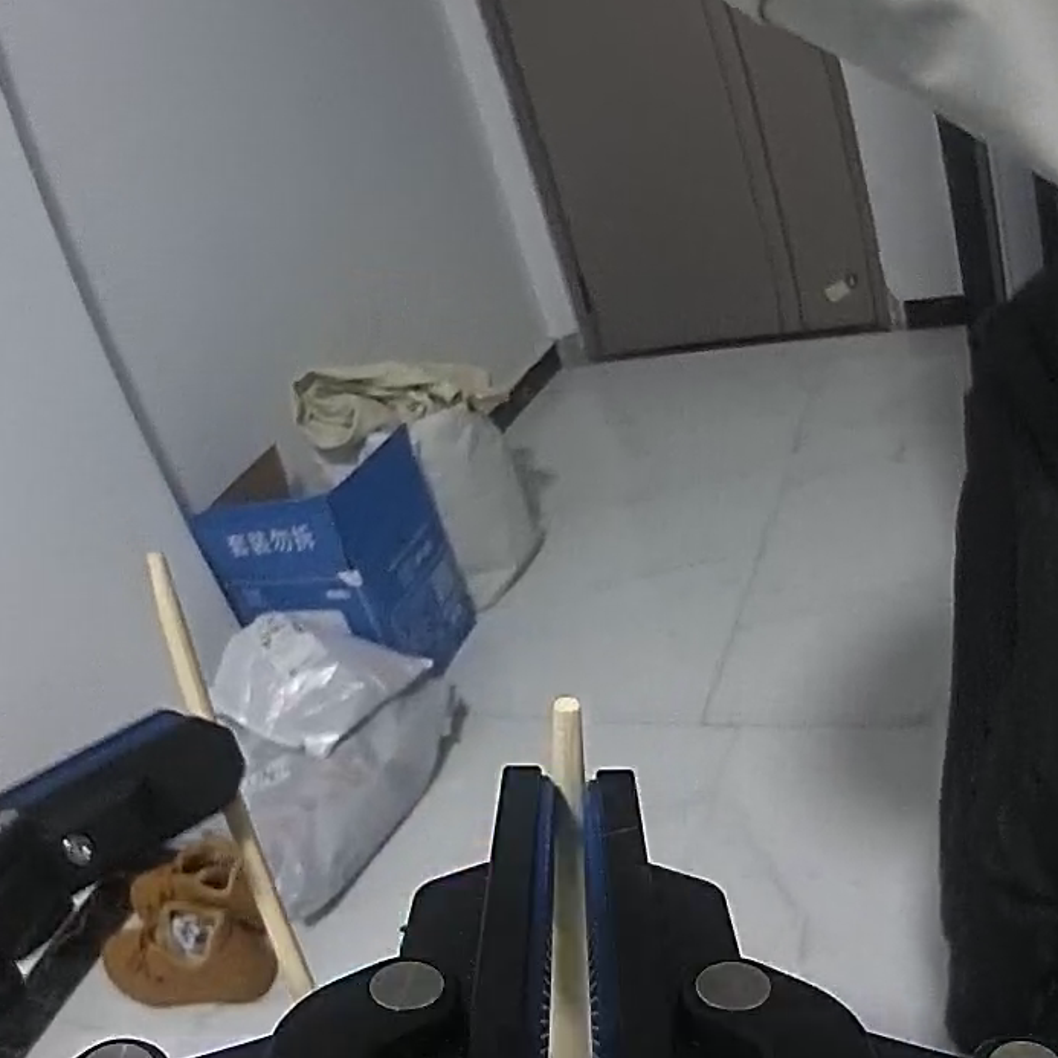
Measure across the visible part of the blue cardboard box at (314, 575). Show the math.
Physical size ≈ 35.5 cm
Edges: (233, 607), (441, 527)
Size in the image = √((441 − 233)² + (607 − 527)²) = 223 px
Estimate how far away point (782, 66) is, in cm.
198.2
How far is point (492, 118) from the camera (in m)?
2.257
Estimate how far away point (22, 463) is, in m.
1.100
